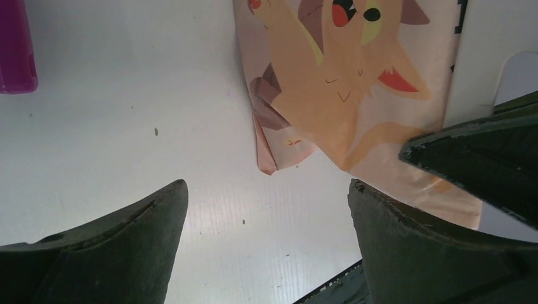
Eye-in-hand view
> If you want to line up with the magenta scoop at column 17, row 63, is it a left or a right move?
Should be left.
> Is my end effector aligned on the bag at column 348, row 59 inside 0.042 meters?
No
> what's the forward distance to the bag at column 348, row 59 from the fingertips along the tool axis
6.8 centimeters forward.
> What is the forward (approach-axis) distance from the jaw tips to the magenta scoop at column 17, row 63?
4.8 centimeters more.
